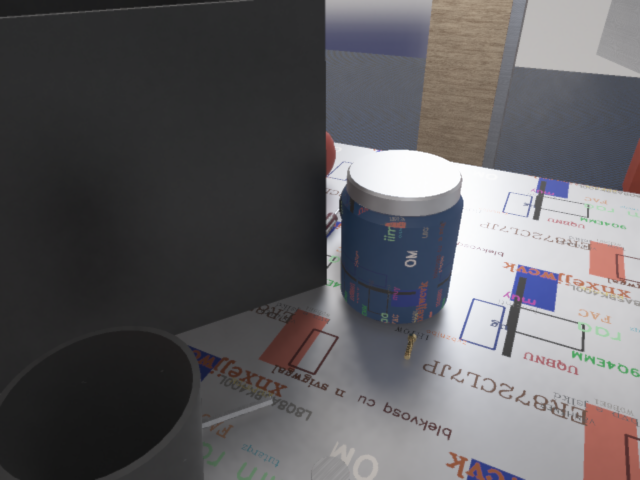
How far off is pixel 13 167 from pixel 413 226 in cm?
23.2

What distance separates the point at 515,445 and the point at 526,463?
11 mm

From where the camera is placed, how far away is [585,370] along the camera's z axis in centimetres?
32.1

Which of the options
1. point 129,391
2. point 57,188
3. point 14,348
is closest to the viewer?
point 129,391

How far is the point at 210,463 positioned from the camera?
0.268 meters

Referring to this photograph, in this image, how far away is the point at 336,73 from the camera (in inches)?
162.46

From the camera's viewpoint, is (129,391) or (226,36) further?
(226,36)

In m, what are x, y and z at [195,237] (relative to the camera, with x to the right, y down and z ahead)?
(-0.085, -0.002, 0.322)

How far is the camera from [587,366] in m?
0.324

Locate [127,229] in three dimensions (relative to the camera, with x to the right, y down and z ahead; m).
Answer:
(-0.121, -0.007, 0.297)

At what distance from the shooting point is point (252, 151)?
1.018ft

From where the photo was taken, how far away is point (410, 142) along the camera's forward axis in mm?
2760

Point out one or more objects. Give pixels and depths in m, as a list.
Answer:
- jar [399,234]: 0.311 m

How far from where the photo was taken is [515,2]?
1.960 metres

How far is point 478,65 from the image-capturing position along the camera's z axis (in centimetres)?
213.4

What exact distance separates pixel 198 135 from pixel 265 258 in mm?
110

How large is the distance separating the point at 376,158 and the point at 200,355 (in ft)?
0.630
